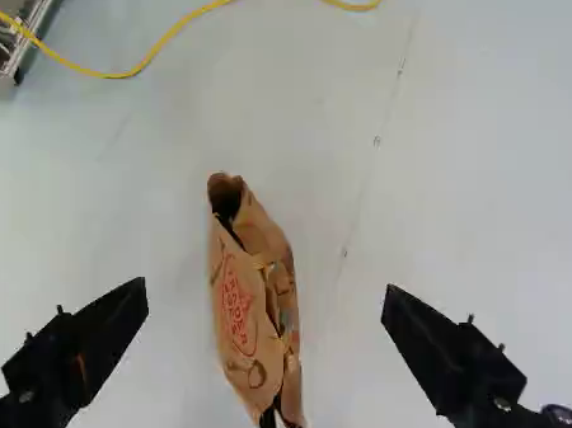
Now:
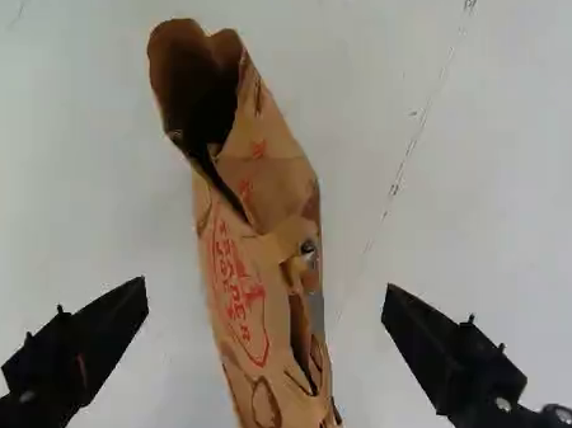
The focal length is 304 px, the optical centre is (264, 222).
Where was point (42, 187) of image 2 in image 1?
[105, 257]
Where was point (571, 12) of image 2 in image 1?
[442, 141]
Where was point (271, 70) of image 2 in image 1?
[259, 181]
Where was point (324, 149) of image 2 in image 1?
[296, 228]
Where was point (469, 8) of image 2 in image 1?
[377, 143]
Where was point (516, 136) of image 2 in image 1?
[420, 216]
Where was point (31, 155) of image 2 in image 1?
[100, 236]
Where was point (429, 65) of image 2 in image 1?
[357, 176]
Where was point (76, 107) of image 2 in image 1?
[135, 205]
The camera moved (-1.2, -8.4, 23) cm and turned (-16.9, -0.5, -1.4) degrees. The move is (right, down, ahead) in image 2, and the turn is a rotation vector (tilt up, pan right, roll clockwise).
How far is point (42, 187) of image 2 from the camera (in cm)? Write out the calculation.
In image 1: (105, 257)
Lens distortion: small
Corrected for the turn = (105, 257) rotated by (16.9, 0.5, 1.4) degrees = (107, 163)
Disparity in x = 107 − 42 = 65 px
Pixels from centre = 107 − 264 = -157 px
Depth = (focal length × move right − pixels from centre × move ahead) ÷ disparity = (304 × (-1.2) − (-157) × 23) ÷ 65 = (-364.8 − (-3611)) ÷ 65 = 3246.2 ÷ 65 = 49.9 cm
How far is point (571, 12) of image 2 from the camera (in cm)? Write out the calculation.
In image 1: (442, 141)
Lens distortion: too large to triangulate
Depth ≈ 45.9 cm
